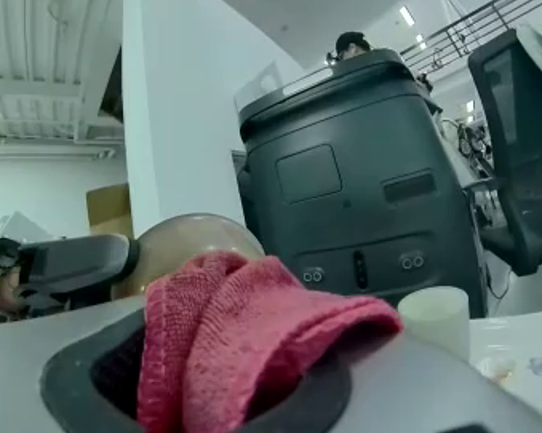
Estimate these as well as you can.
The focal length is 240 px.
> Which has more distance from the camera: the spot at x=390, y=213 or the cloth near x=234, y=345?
spot at x=390, y=213
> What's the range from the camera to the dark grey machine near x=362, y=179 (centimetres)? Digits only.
56.2
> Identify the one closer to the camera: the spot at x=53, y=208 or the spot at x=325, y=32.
spot at x=53, y=208
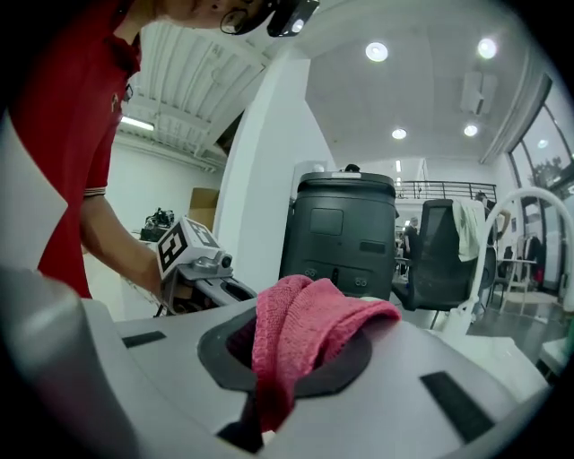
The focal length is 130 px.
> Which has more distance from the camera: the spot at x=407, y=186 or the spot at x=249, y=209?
spot at x=407, y=186
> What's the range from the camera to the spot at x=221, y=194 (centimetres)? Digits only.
136.1
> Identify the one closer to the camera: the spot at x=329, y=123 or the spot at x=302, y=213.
spot at x=302, y=213
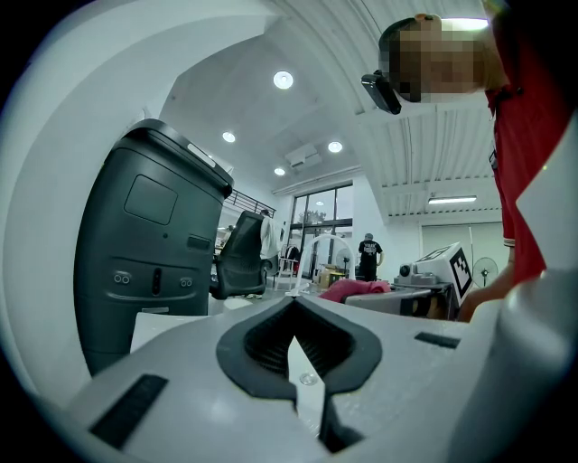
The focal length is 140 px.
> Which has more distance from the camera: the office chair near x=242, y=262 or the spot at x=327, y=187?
spot at x=327, y=187
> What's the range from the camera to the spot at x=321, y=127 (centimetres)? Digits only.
326.5
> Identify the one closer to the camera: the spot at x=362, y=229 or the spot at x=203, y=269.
spot at x=203, y=269
